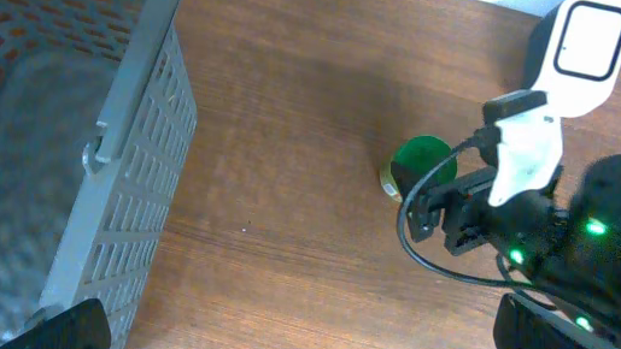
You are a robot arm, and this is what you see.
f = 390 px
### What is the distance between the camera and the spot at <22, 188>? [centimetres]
About 46.1 centimetres

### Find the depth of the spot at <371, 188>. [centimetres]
About 50.2 centimetres

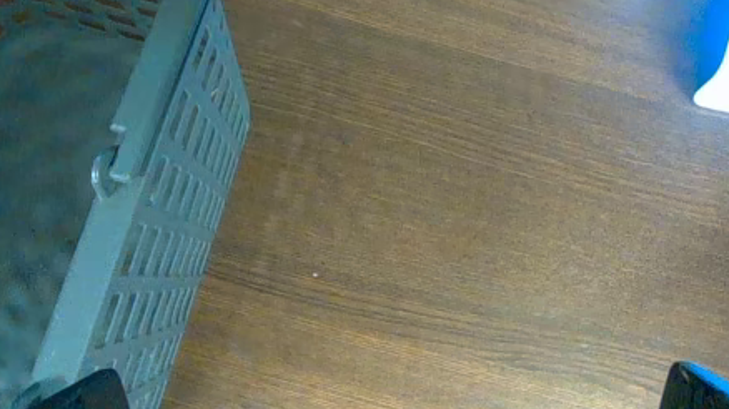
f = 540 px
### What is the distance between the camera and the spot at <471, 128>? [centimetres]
About 50.9 centimetres

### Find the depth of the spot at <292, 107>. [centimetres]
About 51.4 centimetres

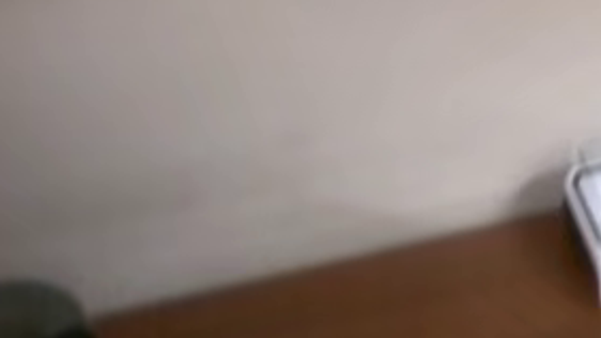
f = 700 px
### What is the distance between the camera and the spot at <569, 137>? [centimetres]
About 67.9 centimetres

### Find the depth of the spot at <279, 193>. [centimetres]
About 71.8 centimetres

